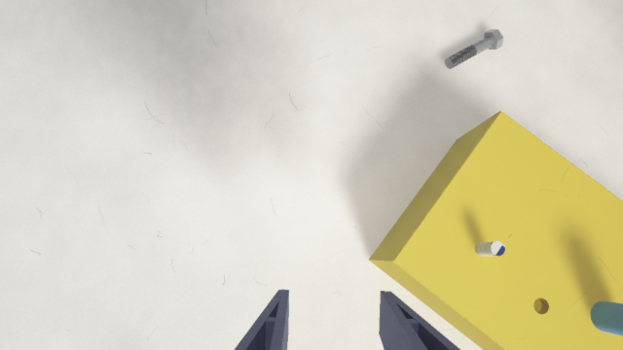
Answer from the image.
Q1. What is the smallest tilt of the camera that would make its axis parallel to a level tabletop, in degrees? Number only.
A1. 79

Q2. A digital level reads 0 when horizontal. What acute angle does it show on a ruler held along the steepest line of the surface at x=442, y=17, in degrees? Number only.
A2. 0

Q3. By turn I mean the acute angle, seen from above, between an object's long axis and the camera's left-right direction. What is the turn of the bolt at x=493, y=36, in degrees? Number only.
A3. 30

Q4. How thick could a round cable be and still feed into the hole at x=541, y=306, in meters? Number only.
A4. 0.006

